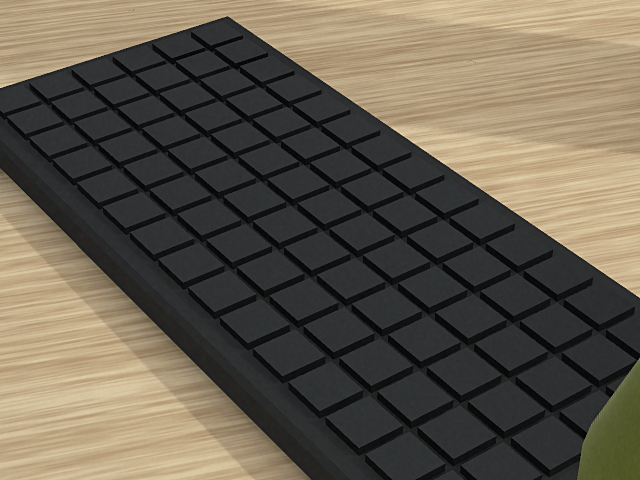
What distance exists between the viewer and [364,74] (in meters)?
0.62

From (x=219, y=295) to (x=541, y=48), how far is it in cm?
24.0

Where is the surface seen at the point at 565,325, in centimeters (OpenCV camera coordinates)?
(7.7, 2.7, 45.3)

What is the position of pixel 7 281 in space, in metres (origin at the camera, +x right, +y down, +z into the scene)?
(-0.108, 0.014, 0.499)

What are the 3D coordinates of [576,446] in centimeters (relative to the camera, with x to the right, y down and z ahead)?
(7.3, 5.9, 40.9)

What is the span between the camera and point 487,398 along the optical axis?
42.5 centimetres

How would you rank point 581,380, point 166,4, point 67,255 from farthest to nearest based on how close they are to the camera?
1. point 166,4
2. point 67,255
3. point 581,380

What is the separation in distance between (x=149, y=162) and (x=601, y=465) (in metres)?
0.33

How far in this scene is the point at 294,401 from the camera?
42.9 cm

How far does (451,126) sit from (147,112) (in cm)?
12.3

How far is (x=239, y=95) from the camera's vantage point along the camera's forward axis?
570 mm

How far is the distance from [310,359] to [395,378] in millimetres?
27

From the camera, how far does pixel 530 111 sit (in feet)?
1.95

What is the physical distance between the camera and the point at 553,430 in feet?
1.36

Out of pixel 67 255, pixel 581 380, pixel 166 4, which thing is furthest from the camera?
pixel 166 4

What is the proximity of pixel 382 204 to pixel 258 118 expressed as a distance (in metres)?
0.07

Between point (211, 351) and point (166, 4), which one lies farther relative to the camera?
point (166, 4)

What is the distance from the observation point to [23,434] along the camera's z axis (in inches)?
17.20

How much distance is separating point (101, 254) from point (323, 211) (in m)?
0.08

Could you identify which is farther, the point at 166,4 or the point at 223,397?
the point at 166,4

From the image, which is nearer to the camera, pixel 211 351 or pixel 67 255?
pixel 211 351

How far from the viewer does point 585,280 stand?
1.550 feet

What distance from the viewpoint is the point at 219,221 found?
19.65 inches
